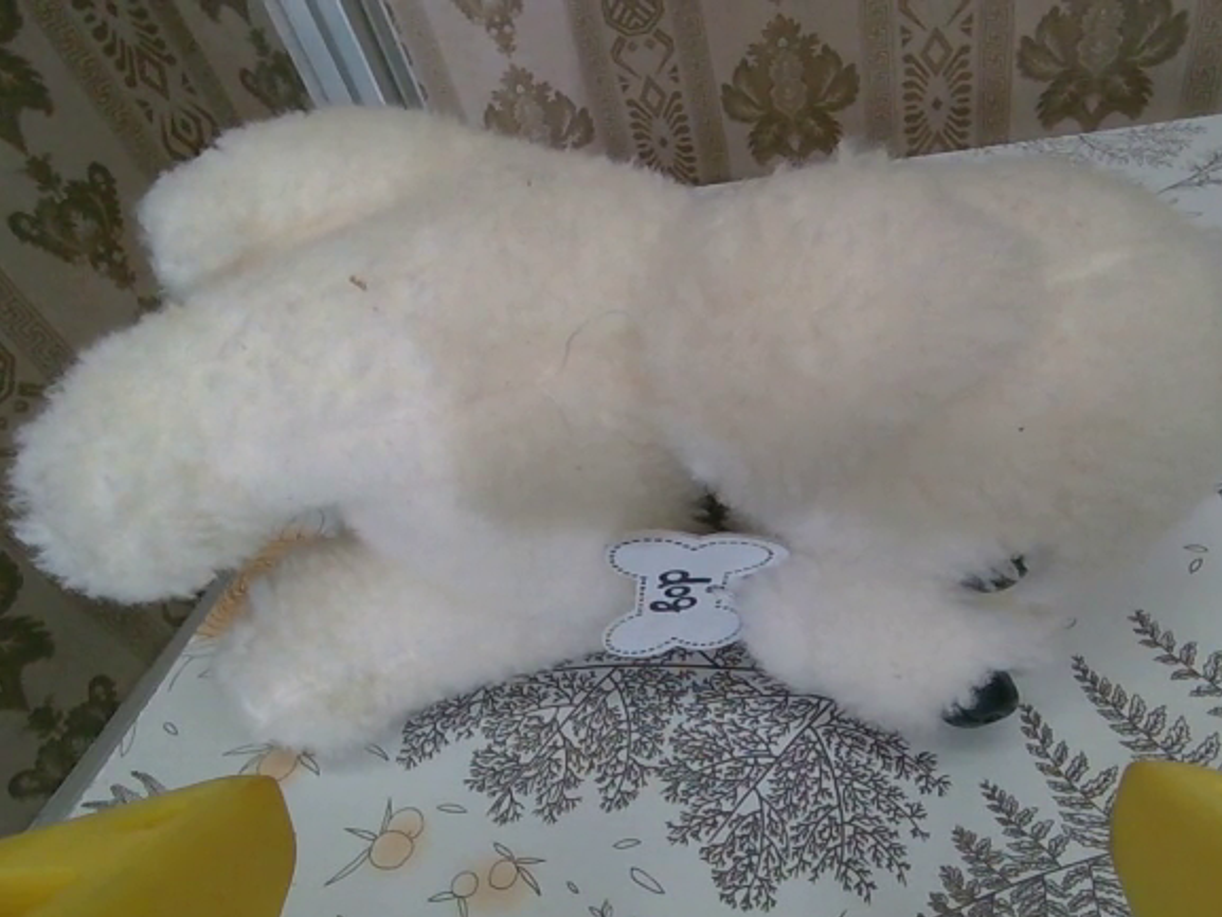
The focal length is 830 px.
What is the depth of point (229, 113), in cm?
37.1
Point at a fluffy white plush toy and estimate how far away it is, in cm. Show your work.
Pixel: (632, 382)
Edges: (42, 407), (1204, 494)
Apparent size = sqrt((1204 - 42)**2 + (494 - 407)**2) = 1165 px
Physical size ~ 21.2 cm
Depth = focal length * physical size / apparent size = 830 * 21.2 / 1165 = 15.1 cm
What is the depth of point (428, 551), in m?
0.17
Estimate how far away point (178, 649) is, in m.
0.29
